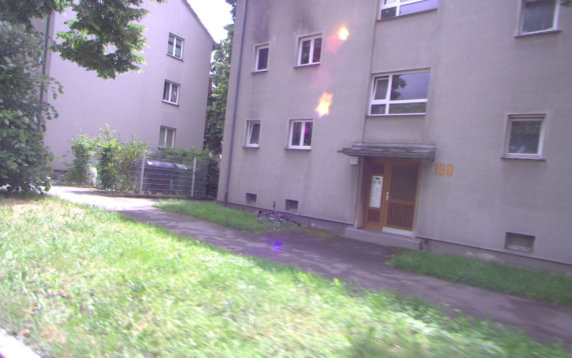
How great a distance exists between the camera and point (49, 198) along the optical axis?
364 inches

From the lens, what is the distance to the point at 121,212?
9434 millimetres

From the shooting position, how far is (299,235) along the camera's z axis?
30.7 ft

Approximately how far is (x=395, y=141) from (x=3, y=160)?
983 centimetres

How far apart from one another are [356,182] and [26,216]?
8032 mm

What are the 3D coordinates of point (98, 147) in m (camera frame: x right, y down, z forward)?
(-8.51, -1.35, 15.64)

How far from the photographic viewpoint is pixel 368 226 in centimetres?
1056

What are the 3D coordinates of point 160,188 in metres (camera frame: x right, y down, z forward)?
(-5.14, 0.36, 14.06)

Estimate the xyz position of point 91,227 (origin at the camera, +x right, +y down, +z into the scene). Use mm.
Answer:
(-3455, 825, 6083)

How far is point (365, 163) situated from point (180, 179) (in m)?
8.51

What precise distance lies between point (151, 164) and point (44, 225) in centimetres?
792

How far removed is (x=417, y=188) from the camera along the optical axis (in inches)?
383

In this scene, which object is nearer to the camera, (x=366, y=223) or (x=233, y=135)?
(x=366, y=223)

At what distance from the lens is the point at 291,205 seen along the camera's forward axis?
12.0m

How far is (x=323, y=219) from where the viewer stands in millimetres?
10935

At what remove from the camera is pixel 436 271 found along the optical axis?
253 inches

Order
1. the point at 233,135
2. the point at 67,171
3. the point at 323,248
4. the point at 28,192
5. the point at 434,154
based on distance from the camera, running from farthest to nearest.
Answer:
1. the point at 67,171
2. the point at 233,135
3. the point at 28,192
4. the point at 434,154
5. the point at 323,248

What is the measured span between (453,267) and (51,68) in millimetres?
18328

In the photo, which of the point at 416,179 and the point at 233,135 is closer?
the point at 416,179

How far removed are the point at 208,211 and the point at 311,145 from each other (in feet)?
12.9

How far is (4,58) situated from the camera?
323 inches

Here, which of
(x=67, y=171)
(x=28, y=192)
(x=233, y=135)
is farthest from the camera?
(x=67, y=171)

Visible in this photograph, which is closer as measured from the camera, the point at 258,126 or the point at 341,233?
the point at 341,233
